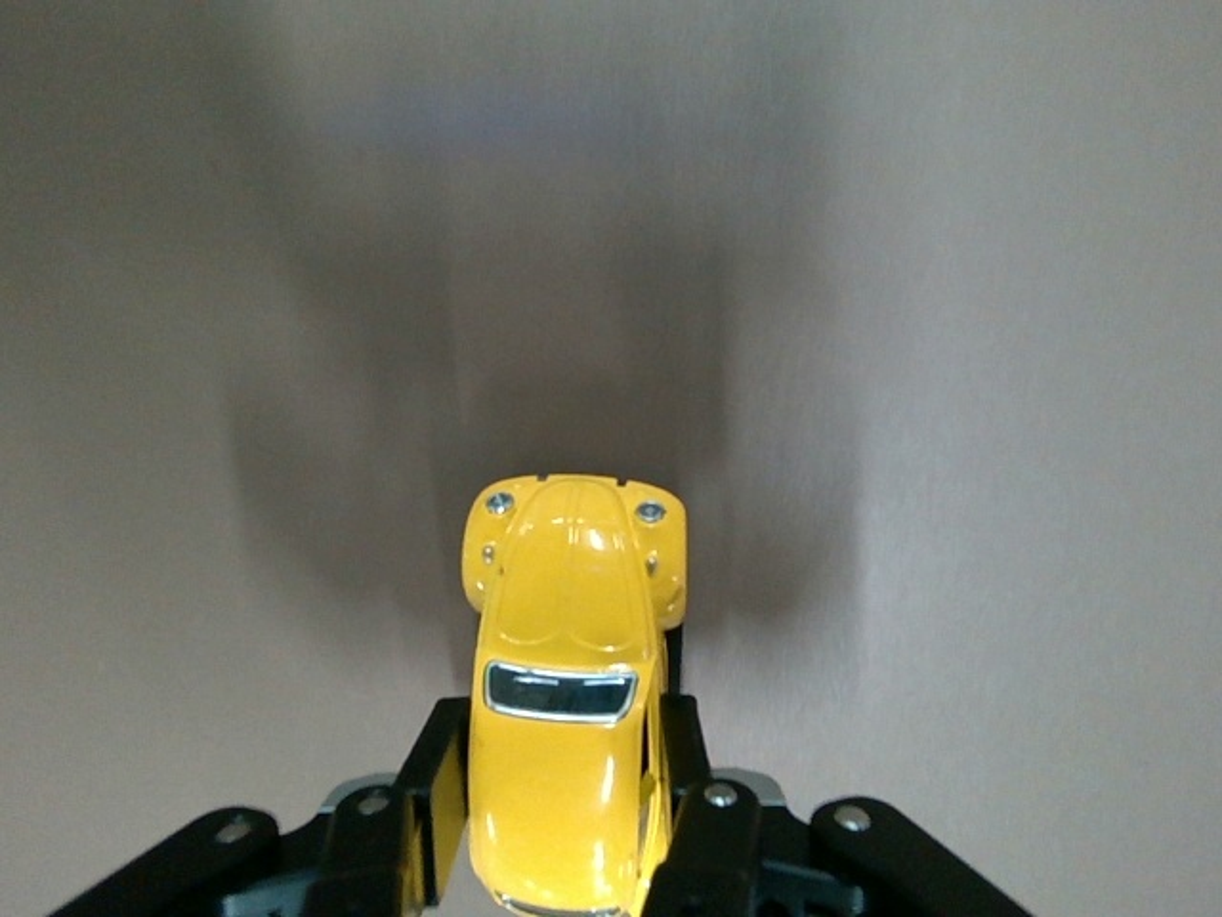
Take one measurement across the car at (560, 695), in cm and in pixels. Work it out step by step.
Real span ≈ 3.5 cm
Endpoints: (472, 695), (659, 695)
Span in pixels = 659 - 472 = 187 px
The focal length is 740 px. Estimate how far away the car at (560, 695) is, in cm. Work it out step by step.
Depth = focal length * real span / span in pixels = 740 * 3.5 / 187 = 13.9 cm
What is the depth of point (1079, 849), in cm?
16.8
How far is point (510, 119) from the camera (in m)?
0.15
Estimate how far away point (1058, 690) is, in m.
0.16
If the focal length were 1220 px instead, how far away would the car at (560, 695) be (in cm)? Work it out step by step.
Depth = focal length * real span / span in pixels = 1220 * 3.5 / 187 = 22.8 cm
